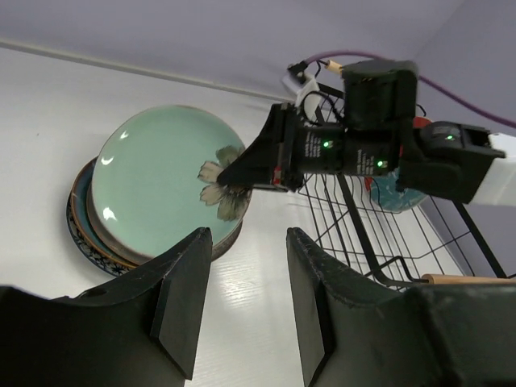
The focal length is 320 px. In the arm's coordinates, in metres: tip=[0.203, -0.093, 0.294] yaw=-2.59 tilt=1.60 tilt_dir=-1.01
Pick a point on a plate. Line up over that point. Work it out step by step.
Plate: at (156, 191)
Going straight down, the gripper lands at: (143, 364)
Error right in the picture ≈ -0.037 m (as if seen from straight overhead; perspective puts the point's pixel right of the landing spot)
Error up in the picture ≈ 0.186 m
Picture right, in the arm's axes = (cos(yaw), sin(yaw)) = (cos(-2.59), sin(-2.59)) = (-0.852, -0.524)
Picture up, in the arm's axes = (-sin(yaw), cos(yaw)) = (0.524, -0.852)
Move = error right × picture right + error up × picture up = -0.037 × (-0.852, -0.524) + 0.186 × (0.524, -0.852) = (0.129, -0.139) m
Target = tip + move = (0.203, -0.093) + (0.129, -0.139) = (0.332, -0.232) m
Length of the move = √(0.129² + (-0.139)²) = 0.190 m
Lined up already (within 0.02 m)? 0.190 ≥ 0.02, so no
